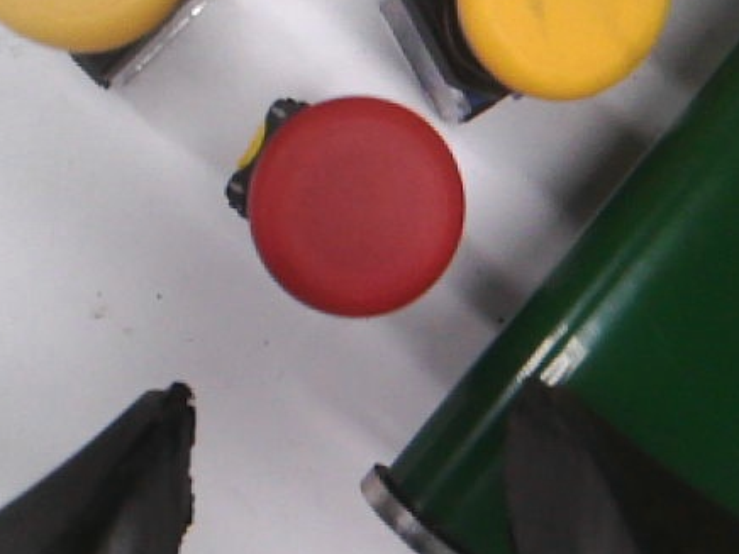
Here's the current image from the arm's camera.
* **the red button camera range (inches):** 5.6
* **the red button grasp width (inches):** 1.5
